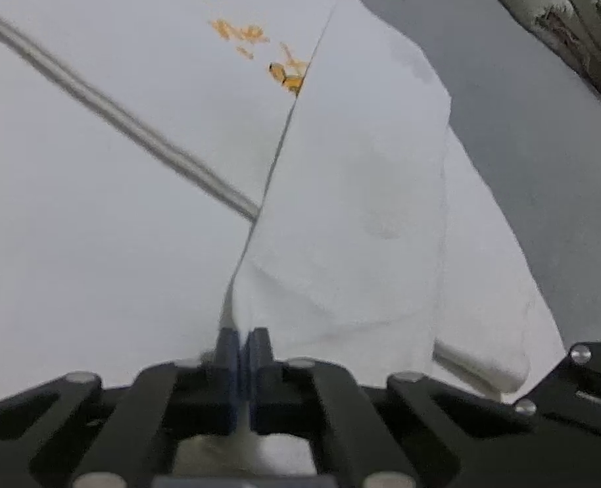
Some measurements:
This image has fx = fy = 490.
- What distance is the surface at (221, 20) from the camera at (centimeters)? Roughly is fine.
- 29 centimeters
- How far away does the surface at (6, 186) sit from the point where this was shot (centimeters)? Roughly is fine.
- 16 centimeters
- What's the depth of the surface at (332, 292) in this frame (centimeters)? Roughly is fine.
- 19 centimeters
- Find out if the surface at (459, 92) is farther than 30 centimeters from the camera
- Yep
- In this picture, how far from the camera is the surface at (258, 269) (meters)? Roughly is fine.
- 0.19 meters
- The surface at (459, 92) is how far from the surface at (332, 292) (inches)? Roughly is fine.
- 13 inches
